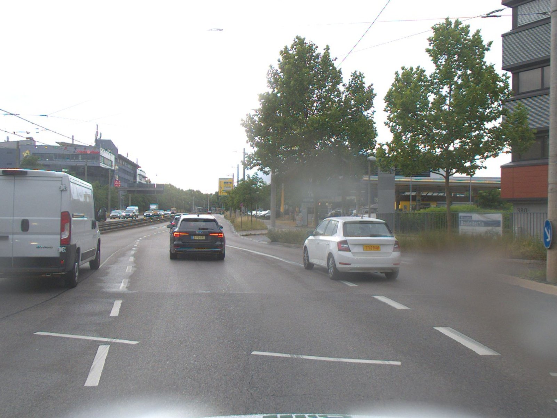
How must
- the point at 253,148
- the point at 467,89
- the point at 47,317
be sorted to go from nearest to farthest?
the point at 47,317
the point at 467,89
the point at 253,148

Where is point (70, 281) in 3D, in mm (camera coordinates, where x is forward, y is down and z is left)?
(10566, 1298, 3904)

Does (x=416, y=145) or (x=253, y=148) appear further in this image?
(x=253, y=148)

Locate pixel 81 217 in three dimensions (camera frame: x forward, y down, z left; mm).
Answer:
(11789, 167, 4123)

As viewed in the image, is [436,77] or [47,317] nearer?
[47,317]

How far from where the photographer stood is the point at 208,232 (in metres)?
17.1

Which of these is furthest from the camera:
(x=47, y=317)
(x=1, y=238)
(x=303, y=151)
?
(x=303, y=151)

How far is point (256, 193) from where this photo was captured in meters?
62.0

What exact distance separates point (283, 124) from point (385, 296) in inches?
747

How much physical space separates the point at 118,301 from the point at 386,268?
5884mm

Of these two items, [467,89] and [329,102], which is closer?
[467,89]

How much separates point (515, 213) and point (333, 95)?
10855mm

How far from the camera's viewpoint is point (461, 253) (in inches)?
803

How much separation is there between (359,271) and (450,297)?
2.48 m

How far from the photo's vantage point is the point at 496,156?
21.4 m

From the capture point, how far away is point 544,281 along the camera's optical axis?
39.6 ft

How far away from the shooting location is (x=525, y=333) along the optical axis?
741 centimetres

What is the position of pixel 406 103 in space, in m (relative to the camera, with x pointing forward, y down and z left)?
(20.79, -3.73, -4.76)

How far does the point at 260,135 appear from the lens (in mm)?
31617

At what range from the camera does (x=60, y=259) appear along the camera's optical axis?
1011 centimetres

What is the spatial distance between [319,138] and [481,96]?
32.2ft

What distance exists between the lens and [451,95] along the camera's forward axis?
67.6 ft

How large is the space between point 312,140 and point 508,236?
1079 cm
